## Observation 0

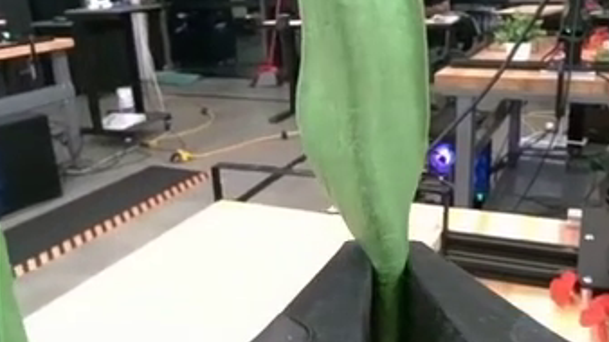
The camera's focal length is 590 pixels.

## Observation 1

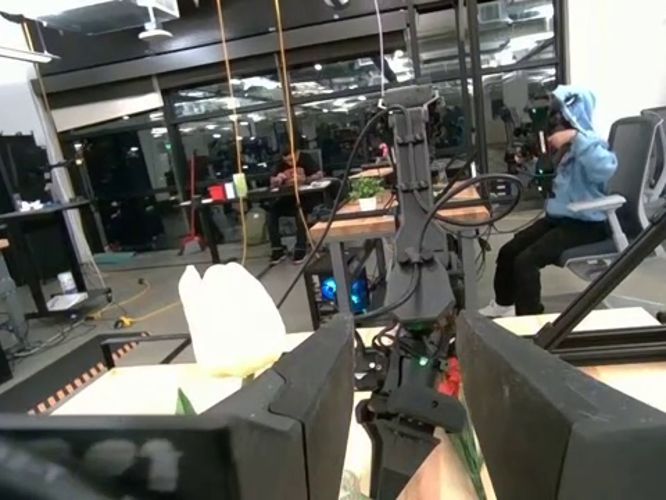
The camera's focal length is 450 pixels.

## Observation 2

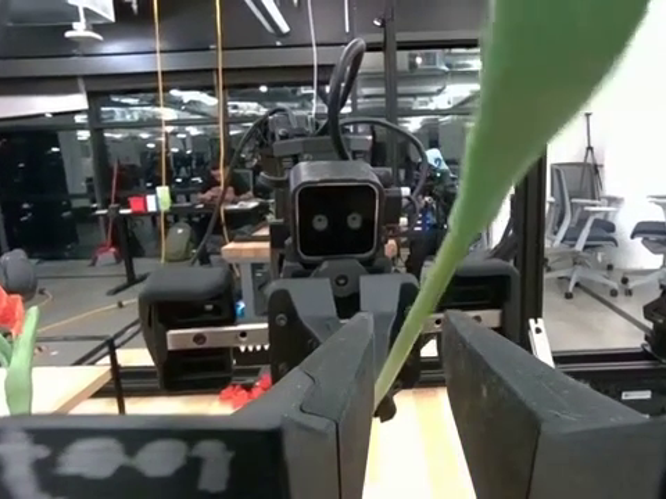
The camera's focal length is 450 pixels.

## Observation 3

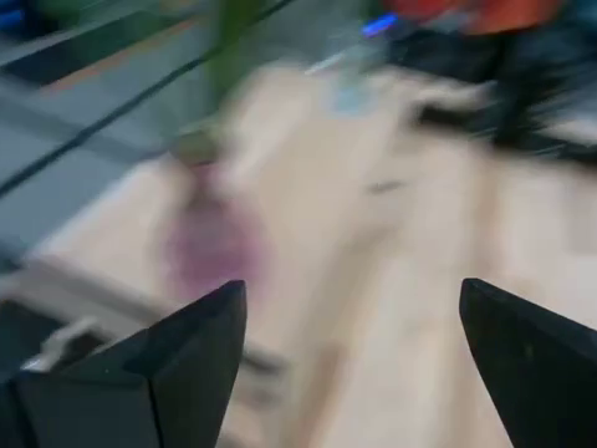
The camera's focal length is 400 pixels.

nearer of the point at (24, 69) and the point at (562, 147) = The point at (562, 147).
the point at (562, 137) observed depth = 0.666 m.
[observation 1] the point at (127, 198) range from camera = 5.181 m.
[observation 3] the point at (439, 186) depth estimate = 0.589 m.
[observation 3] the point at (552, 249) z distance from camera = 0.507 m.
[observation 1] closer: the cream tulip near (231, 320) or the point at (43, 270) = The cream tulip near (231, 320).
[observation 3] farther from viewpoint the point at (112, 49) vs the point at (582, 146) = The point at (112, 49).
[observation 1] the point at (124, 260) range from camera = 5.418 m.
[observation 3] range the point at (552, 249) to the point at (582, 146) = 0.261 m.
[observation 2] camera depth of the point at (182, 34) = 4.362 m.
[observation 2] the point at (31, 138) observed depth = 4.879 m.
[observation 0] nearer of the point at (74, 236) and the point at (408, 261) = The point at (408, 261).
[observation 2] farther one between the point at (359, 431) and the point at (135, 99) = The point at (135, 99).
